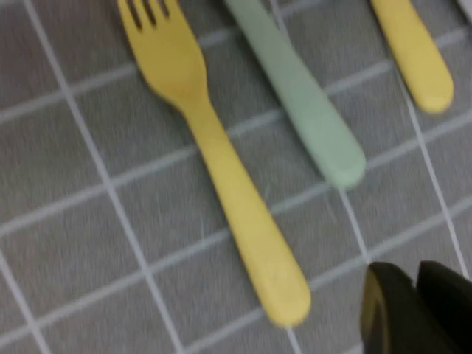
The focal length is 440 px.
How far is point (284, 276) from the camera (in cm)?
20.4
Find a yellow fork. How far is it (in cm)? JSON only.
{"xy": [213, 158], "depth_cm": 20.1}
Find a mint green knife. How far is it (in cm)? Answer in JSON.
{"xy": [299, 92], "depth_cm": 20.6}
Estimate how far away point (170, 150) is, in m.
0.201
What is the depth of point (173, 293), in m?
0.202
